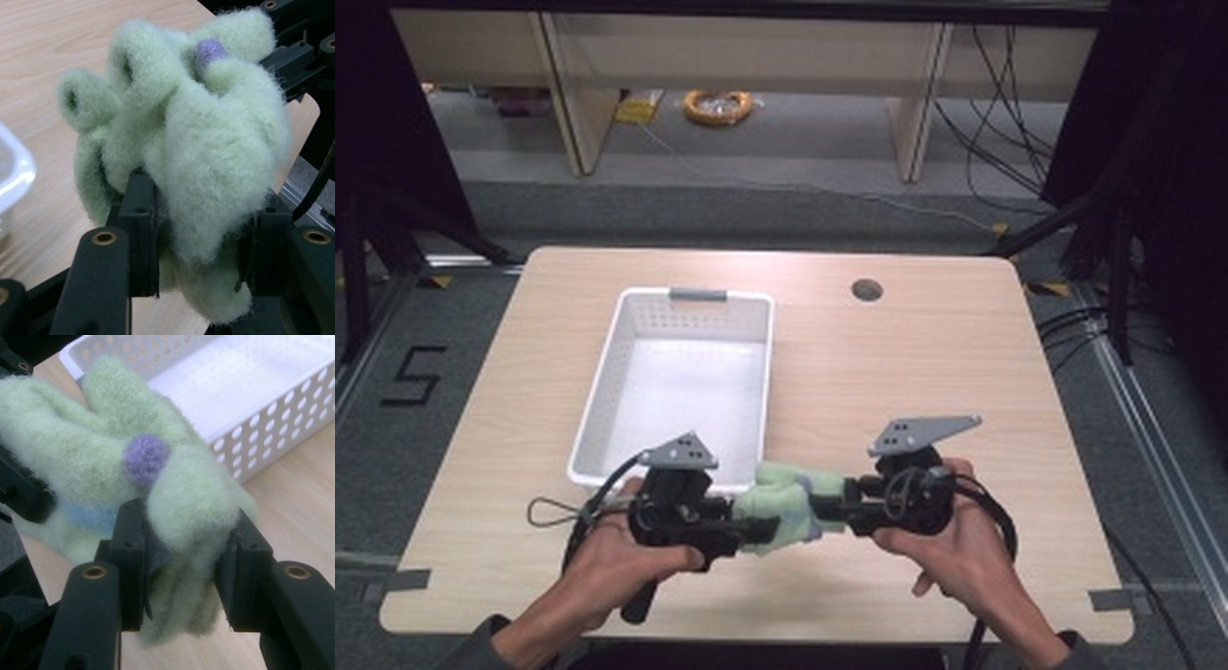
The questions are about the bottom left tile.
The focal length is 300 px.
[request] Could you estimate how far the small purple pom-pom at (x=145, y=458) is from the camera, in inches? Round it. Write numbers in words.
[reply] Four inches.
